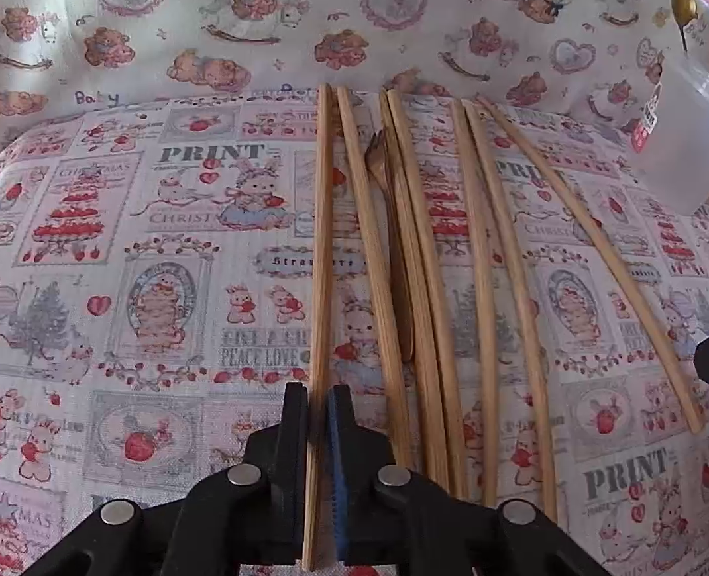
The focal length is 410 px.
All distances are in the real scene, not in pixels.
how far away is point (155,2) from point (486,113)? 206 millimeters.
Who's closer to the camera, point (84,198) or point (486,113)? Point (84,198).
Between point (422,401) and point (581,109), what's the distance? 262 millimeters.
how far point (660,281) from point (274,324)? 212 millimeters.
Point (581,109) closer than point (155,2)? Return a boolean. False
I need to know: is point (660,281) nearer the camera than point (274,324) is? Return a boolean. False
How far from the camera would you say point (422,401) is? 132 millimeters.
